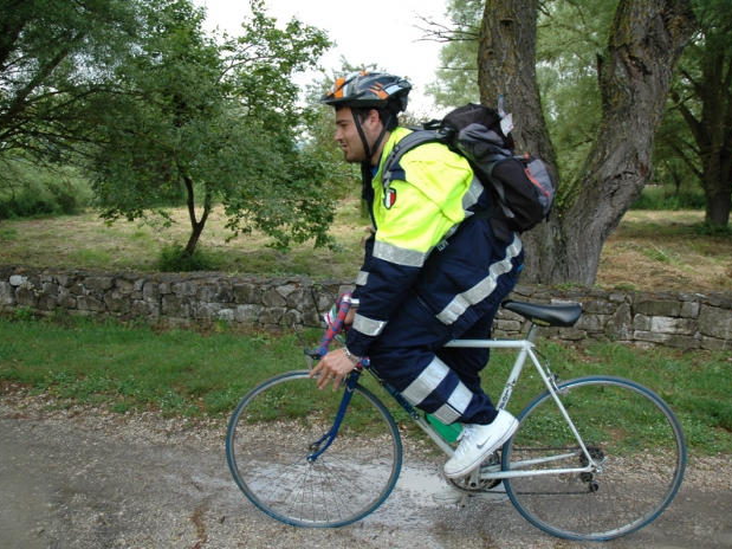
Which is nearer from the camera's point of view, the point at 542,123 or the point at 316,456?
the point at 316,456

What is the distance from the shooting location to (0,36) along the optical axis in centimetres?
773

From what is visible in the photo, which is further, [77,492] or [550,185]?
[77,492]

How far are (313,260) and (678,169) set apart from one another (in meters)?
21.6

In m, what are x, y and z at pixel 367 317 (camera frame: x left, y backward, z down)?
(0.00, -2.71, 0.20)

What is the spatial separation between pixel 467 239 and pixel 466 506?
1680mm

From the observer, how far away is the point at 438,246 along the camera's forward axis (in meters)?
2.80

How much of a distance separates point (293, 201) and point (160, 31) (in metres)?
3.93

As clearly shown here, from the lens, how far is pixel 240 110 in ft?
35.6

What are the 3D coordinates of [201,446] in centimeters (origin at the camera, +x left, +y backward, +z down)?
(118, -427, 124)

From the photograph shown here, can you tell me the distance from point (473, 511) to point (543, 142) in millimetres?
5478

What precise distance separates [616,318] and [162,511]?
16.2 ft

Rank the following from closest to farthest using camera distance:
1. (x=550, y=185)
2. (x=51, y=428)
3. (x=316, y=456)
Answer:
(x=550, y=185), (x=316, y=456), (x=51, y=428)

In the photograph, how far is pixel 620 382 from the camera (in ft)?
10.4

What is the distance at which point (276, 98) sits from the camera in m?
11.9

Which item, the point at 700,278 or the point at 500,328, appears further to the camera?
the point at 700,278

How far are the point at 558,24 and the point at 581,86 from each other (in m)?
5.90

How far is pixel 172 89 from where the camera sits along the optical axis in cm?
891

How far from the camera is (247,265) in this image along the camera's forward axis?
14027 millimetres

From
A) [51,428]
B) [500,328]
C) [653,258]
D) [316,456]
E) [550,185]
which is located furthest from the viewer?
[653,258]

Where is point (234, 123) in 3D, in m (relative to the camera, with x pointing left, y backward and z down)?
(2.12, -9.61, -2.44)

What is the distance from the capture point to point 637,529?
3302 millimetres

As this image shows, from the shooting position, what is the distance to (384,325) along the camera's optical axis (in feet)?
9.13
